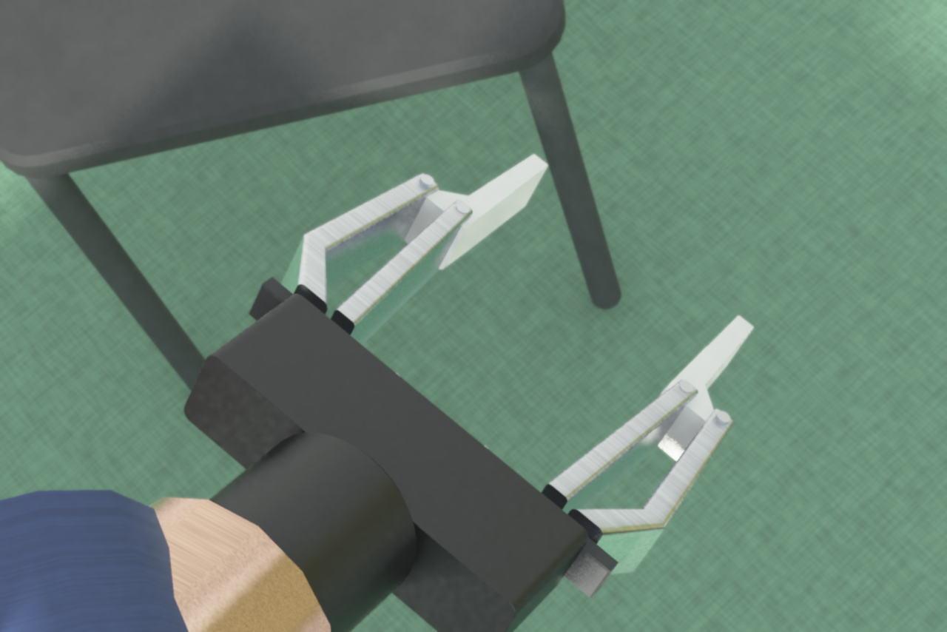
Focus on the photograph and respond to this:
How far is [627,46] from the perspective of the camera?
6.903 ft

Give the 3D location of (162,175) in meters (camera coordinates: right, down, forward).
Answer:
(-0.301, -0.136, 2.139)

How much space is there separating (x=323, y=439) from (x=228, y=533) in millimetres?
58

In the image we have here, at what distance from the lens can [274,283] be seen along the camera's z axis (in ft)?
2.180

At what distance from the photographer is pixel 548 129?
1.697 meters

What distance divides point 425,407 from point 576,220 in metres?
1.202

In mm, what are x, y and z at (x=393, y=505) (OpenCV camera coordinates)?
(-22, 51, 601)

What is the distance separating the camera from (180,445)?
2016mm

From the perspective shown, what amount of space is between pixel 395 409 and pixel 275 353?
0.125 feet

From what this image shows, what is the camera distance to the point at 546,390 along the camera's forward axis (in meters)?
1.973

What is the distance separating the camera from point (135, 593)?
0.521 meters

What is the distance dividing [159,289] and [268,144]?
0.178m

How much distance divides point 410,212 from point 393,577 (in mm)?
150

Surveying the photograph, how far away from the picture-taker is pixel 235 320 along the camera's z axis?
6.755ft

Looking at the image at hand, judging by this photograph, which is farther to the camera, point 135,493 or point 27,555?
point 135,493

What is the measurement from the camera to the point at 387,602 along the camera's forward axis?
191.8 centimetres

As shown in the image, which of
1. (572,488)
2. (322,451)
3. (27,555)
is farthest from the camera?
(572,488)

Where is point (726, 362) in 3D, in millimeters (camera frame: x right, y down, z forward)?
(84, 15, 729)

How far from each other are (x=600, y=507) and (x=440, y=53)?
49.9 cm

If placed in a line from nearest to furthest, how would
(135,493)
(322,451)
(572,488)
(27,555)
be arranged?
(27,555) → (322,451) → (572,488) → (135,493)

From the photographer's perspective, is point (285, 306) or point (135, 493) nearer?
point (285, 306)

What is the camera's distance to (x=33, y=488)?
2.025 m

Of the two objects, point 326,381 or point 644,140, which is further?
point 644,140
